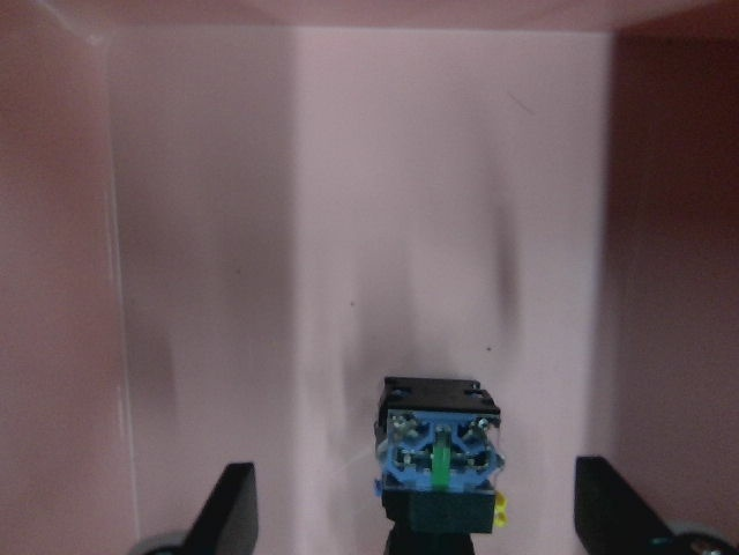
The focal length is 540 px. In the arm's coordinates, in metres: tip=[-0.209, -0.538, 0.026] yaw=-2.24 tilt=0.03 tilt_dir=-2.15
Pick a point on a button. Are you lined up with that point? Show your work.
Button: at (440, 457)
Going straight down, the gripper lands at: (411, 472)
Gap right in the picture ≈ 0.007 m
Gap up in the picture ≈ 0.008 m
Picture right, in the arm's axes = (cos(yaw), sin(yaw)) = (cos(-2.24), sin(-2.24)) = (-0.620, -0.784)
Picture up, in the arm's axes = (-sin(yaw), cos(yaw)) = (0.784, -0.620)
Move = gap right × picture right + gap up × picture up = 0.007 × (-0.620, -0.784) + 0.008 × (0.784, -0.620) = (0.002, -0.010) m
Target = tip + move = (-0.209, -0.538) + (0.002, -0.010) = (-0.207, -0.548) m
Distance to move = √(0.002² + (-0.010)²) = 0.010 m
Lined up (within 0.02 m)? 0.010 < 0.02, so yes
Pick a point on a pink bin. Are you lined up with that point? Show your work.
Pink bin: at (68, 289)
Going straight down, the gripper lands at: (411, 472)
Gap right in the picture ≈ -0.094 m
Gap up in the picture ≈ 0.058 m
Picture right, in the arm's axes = (cos(yaw), sin(yaw)) = (cos(-2.24), sin(-2.24)) = (-0.620, -0.784)
Picture up, in the arm's axes = (-sin(yaw), cos(yaw)) = (0.784, -0.620)
Move = gap right × picture right + gap up × picture up = -0.094 × (-0.620, -0.784) + 0.058 × (0.784, -0.620) = (0.104, 0.038) m
Target = tip + move = (-0.209, -0.538) + (0.104, 0.038) = (-0.105, -0.500) m
Distance to move = √(0.104² + 0.038²) = 0.111 m
Lined up (within 0.02 m)? 0.111 ≥ 0.02, so no
